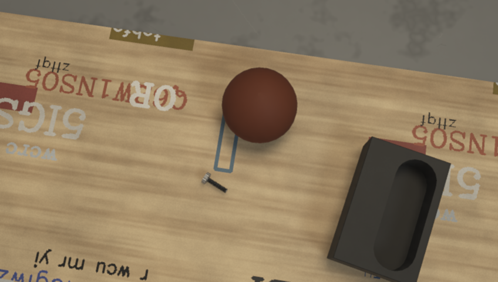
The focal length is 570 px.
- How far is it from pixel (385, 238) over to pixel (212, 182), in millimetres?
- around 136 mm
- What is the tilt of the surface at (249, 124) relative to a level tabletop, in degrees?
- around 48 deg
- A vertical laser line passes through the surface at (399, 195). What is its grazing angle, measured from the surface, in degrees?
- around 90 deg
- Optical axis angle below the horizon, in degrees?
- around 78 deg
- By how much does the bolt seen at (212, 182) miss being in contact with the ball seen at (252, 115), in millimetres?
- around 37 mm
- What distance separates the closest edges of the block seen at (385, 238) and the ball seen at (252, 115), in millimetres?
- around 57 mm
